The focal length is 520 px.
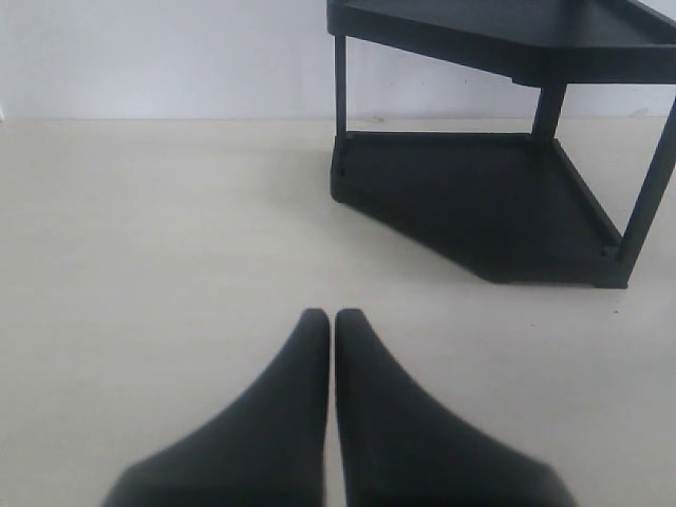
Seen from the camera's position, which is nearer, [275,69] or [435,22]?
[435,22]

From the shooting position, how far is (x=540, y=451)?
287 mm

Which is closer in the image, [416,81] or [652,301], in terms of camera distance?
[652,301]

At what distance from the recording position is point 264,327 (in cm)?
37.1

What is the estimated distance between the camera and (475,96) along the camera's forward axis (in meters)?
0.652

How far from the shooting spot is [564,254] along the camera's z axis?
0.405 metres

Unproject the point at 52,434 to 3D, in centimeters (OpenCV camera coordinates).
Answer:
(-16.7, 12.0, 30.8)

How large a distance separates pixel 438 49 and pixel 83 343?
317 millimetres

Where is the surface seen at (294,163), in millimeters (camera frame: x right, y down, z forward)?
(-46, -74, 575)

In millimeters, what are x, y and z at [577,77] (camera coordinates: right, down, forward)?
(140, -89, 305)

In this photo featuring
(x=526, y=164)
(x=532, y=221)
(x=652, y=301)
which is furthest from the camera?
(x=526, y=164)

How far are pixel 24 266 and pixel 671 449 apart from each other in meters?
0.474

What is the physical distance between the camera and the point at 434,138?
1.914ft

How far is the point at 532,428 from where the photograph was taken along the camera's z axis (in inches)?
11.78

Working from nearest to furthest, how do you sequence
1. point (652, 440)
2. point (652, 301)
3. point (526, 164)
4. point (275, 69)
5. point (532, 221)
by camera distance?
point (652, 440), point (652, 301), point (532, 221), point (526, 164), point (275, 69)

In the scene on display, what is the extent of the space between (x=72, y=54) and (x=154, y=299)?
1.340 feet

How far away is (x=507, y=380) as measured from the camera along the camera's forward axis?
0.327 metres

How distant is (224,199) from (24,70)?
14.11 inches

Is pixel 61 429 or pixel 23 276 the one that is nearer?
pixel 61 429

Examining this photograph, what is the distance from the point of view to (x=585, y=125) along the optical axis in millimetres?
638

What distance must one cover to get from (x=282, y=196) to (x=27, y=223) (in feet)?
0.774

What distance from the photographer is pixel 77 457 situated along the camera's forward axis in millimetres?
296

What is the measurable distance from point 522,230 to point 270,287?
21.2 cm
